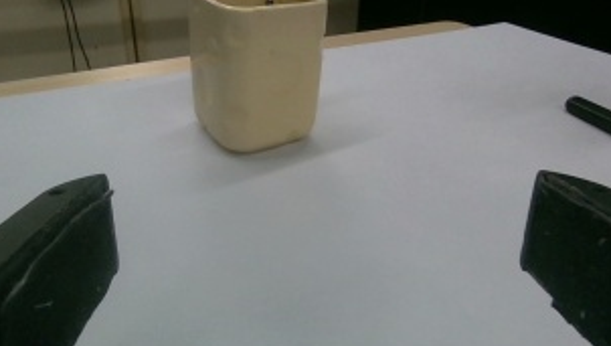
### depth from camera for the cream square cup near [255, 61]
0.284 m

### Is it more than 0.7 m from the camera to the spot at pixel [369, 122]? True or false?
false

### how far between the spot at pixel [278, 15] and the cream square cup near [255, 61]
0.032 m

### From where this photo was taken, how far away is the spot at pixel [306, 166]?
0.322 m

